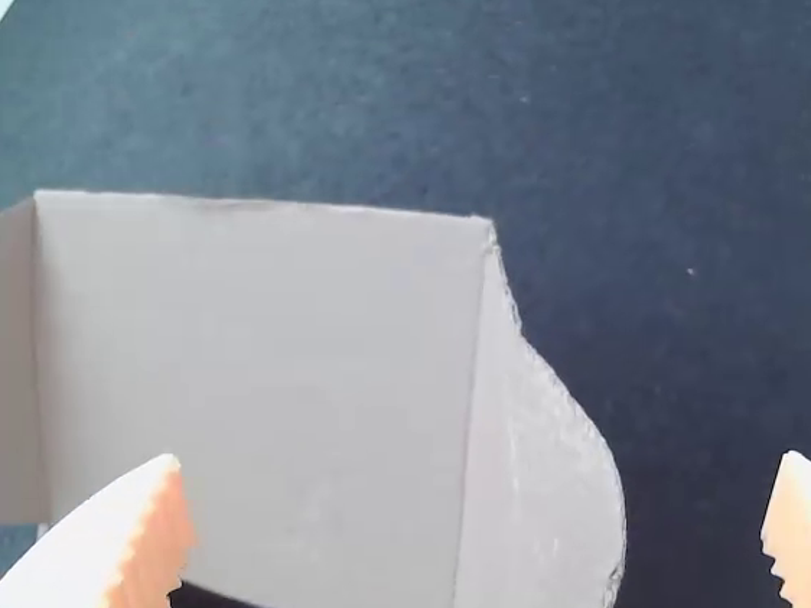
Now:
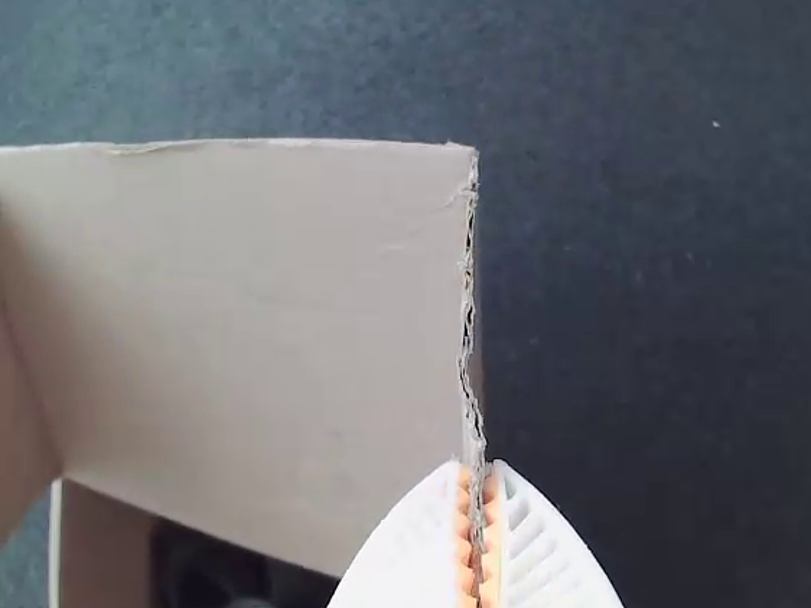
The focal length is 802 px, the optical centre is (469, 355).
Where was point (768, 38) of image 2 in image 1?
[749, 196]
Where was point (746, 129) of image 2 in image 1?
[719, 278]
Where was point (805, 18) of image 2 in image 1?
[785, 180]
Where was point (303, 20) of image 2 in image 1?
[326, 126]
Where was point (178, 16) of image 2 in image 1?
[206, 99]
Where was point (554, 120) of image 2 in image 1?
[547, 254]
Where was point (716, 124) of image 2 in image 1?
[689, 271]
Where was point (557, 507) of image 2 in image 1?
hidden
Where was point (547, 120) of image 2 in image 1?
[541, 253]
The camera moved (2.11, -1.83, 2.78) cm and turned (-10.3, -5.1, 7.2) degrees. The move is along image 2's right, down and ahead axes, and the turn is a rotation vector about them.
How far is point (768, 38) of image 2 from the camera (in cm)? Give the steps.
Same point in image 1: (749, 196)
Lens distortion: too large to triangulate
Depth by eye ≈ 28.2 cm
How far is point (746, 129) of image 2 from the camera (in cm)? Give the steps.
Same point in image 1: (719, 278)
Lens distortion: too large to triangulate
Depth by eye ≈ 28.2 cm
